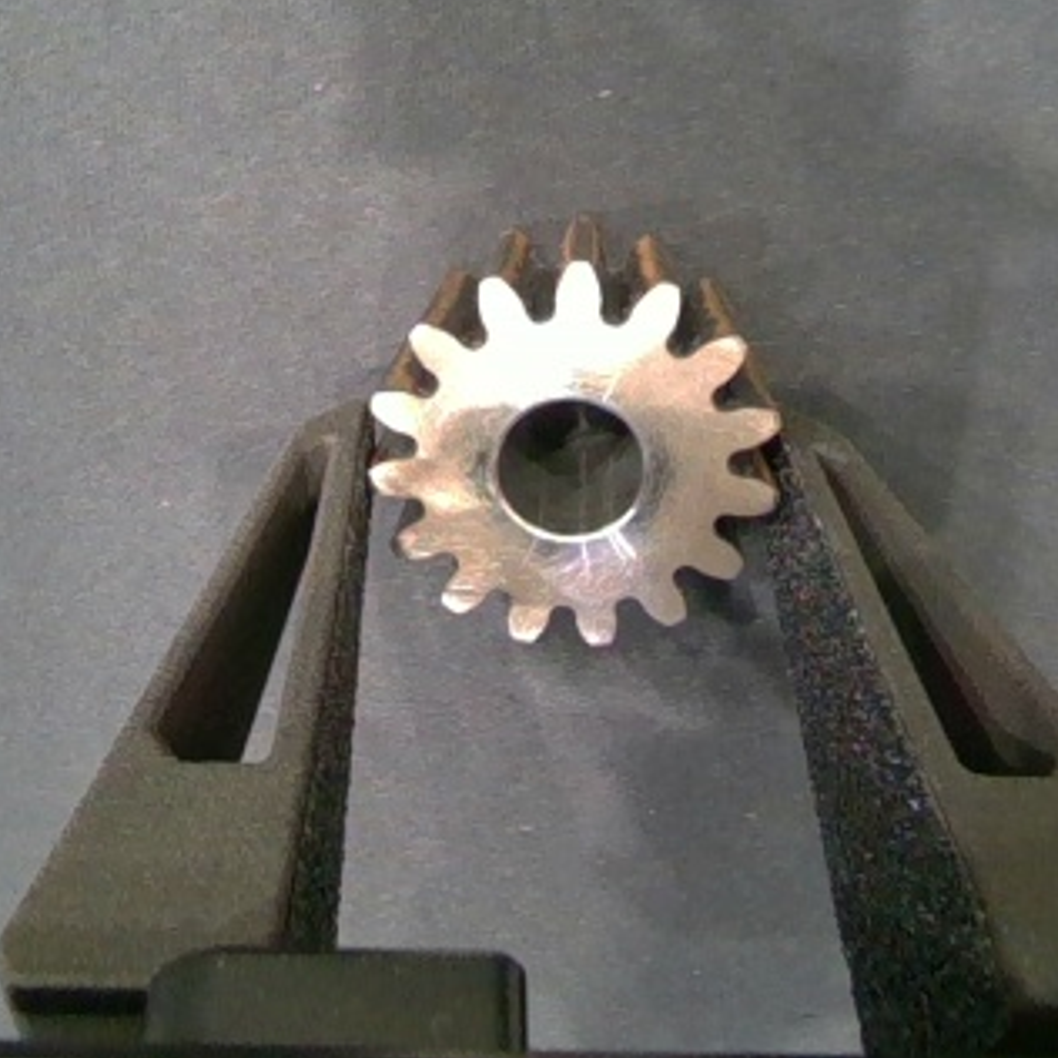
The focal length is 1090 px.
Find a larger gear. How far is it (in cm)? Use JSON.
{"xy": [557, 369], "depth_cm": 10.6}
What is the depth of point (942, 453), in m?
0.135
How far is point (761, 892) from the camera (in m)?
0.165
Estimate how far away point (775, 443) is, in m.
0.117
